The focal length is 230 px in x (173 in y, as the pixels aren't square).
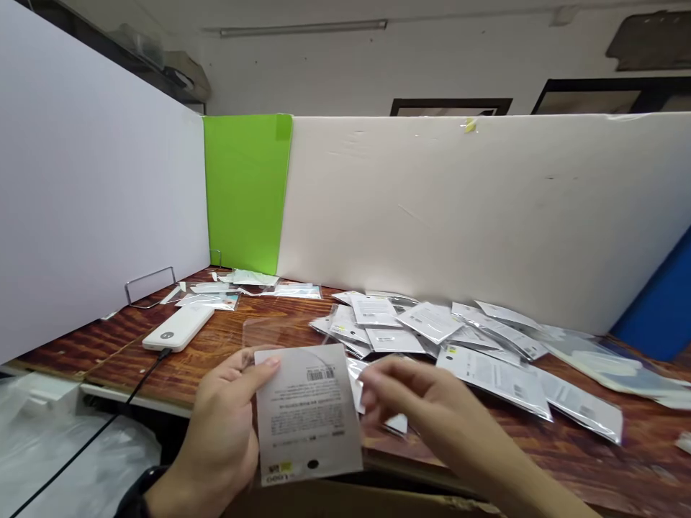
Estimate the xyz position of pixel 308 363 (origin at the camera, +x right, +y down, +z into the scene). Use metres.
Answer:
(-0.035, 0.128, 0.208)

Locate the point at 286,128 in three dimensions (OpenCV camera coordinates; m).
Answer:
(-0.149, -0.434, 0.550)

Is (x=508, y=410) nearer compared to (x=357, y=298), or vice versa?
(x=508, y=410)

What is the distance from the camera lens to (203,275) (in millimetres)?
658

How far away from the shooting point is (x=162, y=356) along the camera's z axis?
29.8 cm

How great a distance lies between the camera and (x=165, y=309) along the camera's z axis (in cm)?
43.5

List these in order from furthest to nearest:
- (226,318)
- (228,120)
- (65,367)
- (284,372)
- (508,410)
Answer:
(228,120) > (226,318) > (508,410) > (65,367) > (284,372)

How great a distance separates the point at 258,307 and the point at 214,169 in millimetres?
546

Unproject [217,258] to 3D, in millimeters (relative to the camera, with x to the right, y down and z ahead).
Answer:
(-449, 0, 721)

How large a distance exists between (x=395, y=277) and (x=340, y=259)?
166 mm

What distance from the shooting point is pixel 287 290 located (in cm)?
64.9

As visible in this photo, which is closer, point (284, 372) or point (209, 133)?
point (284, 372)

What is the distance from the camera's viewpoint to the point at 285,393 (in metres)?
0.19

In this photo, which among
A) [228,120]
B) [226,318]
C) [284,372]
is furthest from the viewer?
[228,120]

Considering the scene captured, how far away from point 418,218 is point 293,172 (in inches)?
14.37

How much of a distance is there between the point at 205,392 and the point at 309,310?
0.40 m

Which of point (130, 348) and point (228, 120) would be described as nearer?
point (130, 348)

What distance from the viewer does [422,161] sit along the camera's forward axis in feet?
1.96

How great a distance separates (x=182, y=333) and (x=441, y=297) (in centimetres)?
65.5

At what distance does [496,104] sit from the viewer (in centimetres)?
181.9

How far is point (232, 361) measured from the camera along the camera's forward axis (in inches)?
7.44

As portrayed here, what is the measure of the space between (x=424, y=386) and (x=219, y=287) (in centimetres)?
54.2

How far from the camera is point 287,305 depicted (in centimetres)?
56.5
